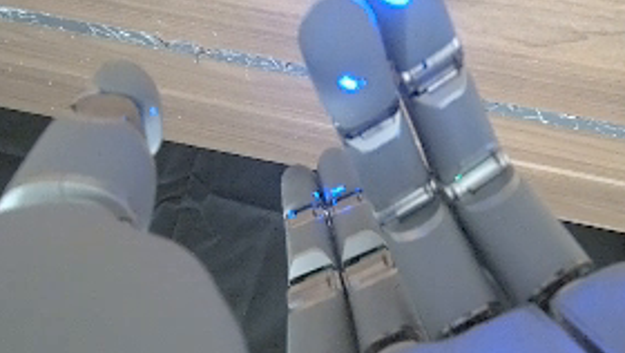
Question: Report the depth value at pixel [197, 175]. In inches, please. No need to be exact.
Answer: 23 in

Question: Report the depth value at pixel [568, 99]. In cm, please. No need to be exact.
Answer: 26 cm

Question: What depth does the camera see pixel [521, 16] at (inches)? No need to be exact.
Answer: 8 in

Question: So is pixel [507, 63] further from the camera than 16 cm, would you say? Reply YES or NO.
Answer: YES

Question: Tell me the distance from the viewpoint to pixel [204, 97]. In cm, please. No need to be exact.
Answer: 42 cm

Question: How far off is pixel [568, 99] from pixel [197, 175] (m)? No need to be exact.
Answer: 0.43 m

